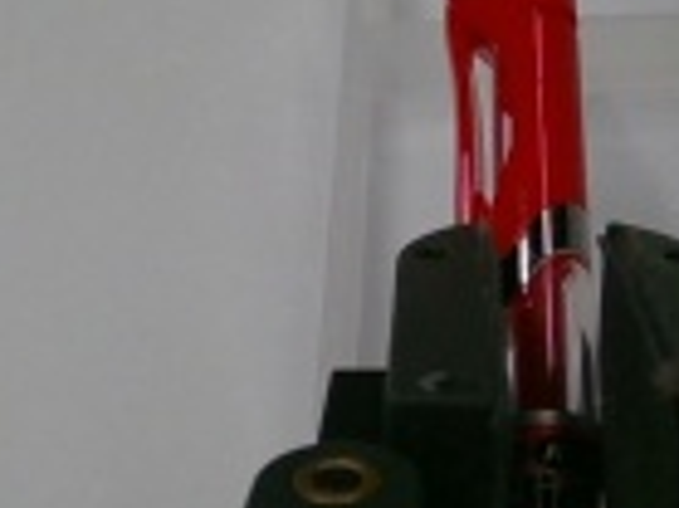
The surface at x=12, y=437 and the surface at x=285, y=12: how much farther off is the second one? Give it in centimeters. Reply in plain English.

Close to 3.7 centimetres.

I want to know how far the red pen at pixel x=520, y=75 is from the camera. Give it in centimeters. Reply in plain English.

That's 9.9 centimetres.

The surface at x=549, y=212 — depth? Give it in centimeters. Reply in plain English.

Its depth is about 9.3 centimetres.

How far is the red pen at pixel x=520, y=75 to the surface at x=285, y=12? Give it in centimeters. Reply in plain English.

Estimated: 12.2 centimetres.

